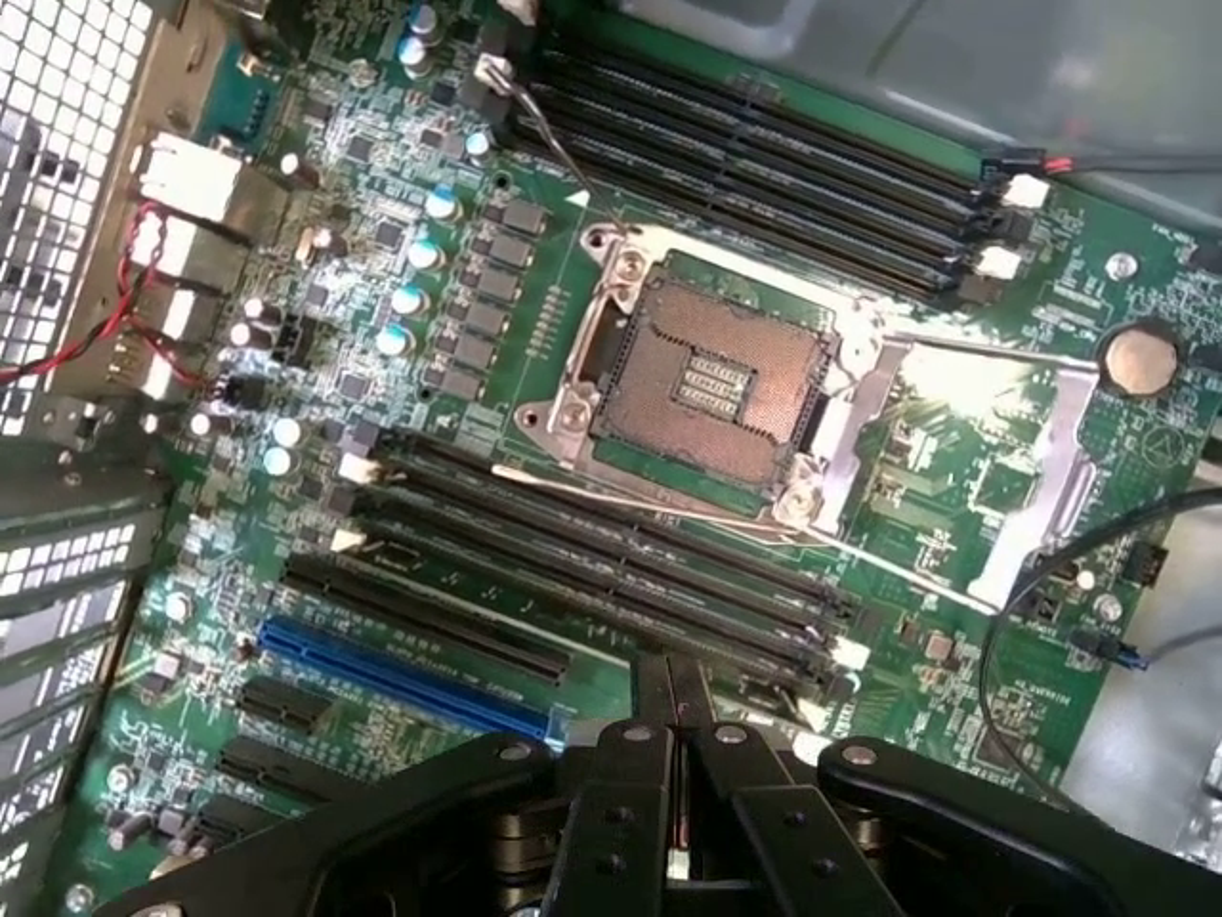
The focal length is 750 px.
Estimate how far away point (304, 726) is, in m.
0.222
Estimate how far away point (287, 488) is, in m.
0.229
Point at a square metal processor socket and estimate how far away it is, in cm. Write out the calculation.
Pixel: (707, 373)
Edge pixels: (619, 351), (810, 419)
Apparent size = sqrt((810 - 619)^2 + (419 - 351)^2) = 203 px
True size: about 5.9 cm
Distance from the camera = focal length * true size / apparent size = 750 * 5.9 / 203 = 21.8 cm
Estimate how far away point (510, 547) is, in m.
0.223
